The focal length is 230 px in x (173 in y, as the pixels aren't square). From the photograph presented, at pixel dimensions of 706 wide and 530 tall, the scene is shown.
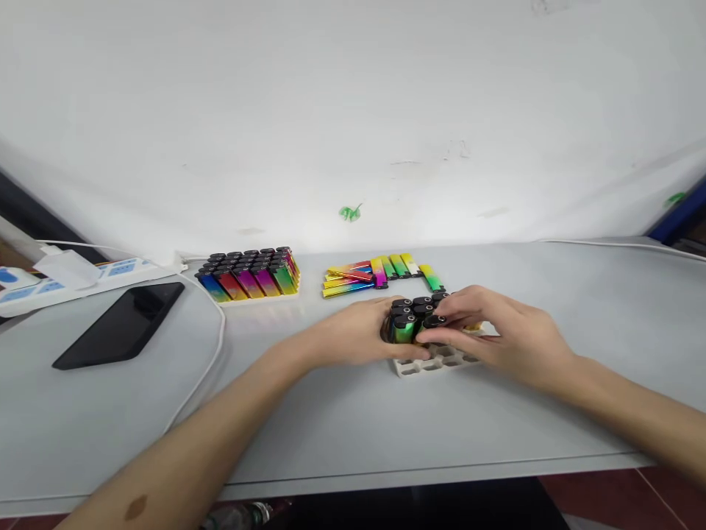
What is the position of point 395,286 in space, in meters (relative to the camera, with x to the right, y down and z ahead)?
(0.068, 0.045, 0.366)

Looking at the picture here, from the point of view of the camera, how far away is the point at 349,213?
0.428m

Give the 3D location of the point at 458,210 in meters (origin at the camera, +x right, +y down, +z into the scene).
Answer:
(0.197, -0.135, 0.424)

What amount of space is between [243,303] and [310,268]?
0.139m

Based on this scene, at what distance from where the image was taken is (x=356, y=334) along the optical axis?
8.45 inches

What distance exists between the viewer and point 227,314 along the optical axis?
0.347 metres

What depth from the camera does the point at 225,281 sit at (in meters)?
0.328

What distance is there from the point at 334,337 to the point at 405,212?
32.1 centimetres

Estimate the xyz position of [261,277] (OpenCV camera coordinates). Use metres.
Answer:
(-0.123, 0.023, 0.329)

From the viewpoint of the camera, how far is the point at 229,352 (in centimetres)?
28.5

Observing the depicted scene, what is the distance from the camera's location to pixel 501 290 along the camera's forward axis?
19.32 inches

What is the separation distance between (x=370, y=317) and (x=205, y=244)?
41.0 cm

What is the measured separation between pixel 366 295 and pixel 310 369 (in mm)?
173

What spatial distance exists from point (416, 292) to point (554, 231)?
1.163 ft

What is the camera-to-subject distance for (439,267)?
50.4 centimetres

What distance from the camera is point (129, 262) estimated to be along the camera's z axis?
464 mm

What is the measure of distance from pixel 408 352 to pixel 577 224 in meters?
0.490

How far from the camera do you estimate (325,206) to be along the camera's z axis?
42.7 cm
